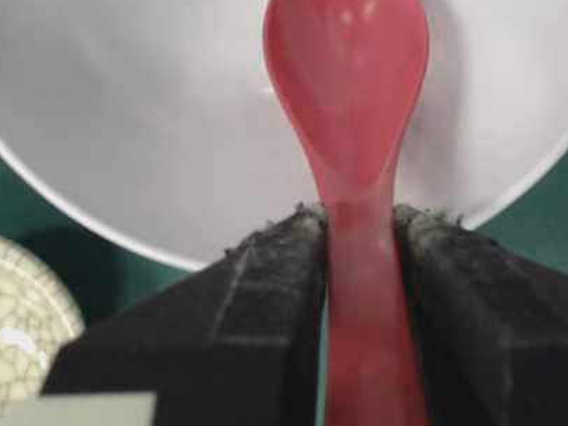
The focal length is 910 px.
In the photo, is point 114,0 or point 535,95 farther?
point 114,0

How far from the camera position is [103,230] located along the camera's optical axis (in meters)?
0.197

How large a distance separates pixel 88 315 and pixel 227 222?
89 mm

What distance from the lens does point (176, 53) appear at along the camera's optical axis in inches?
9.11

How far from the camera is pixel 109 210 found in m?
0.200

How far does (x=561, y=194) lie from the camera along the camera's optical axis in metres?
0.252

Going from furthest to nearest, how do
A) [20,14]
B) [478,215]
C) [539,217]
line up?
[539,217] → [20,14] → [478,215]

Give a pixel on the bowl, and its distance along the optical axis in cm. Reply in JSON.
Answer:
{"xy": [78, 48], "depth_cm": 22.0}

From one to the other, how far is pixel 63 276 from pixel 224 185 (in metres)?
0.083

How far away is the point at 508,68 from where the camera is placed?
0.202 meters

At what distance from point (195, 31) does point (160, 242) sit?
6.4cm

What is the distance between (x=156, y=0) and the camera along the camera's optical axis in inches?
9.08

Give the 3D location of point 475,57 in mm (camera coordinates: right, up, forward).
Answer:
(45, 37, 212)

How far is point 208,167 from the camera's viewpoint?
21.9 cm

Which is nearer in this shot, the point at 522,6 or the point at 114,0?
the point at 522,6

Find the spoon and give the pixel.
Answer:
(344, 63)

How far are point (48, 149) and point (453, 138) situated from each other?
91 mm

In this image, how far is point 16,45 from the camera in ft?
0.677

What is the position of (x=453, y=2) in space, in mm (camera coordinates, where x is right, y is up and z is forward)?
(42, 52, 221)
